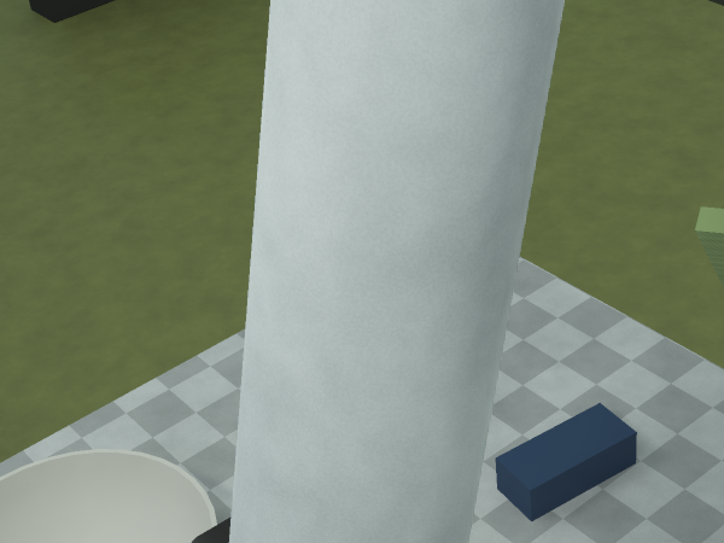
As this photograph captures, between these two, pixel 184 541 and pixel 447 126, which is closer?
pixel 447 126

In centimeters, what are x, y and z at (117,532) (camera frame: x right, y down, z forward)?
(-14.7, 15.7, 79.7)

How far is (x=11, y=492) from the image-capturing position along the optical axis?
78.8 cm

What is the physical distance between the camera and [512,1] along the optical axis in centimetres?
31.8

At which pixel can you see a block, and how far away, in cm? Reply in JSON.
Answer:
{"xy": [566, 461], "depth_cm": 78.8}

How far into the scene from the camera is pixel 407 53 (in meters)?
0.32

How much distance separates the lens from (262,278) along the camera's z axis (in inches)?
14.55

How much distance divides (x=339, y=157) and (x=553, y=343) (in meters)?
0.61

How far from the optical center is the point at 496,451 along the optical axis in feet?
2.75

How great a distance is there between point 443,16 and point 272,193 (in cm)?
7.3

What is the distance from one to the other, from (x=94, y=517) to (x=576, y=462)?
292 millimetres

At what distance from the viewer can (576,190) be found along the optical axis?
2811 mm

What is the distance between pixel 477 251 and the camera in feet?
1.15

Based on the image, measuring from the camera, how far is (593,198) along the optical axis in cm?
277.7

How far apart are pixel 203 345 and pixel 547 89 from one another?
2.18m

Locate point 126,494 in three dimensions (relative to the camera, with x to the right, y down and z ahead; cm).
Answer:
(-14.2, 13.4, 79.7)

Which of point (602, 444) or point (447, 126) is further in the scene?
point (602, 444)
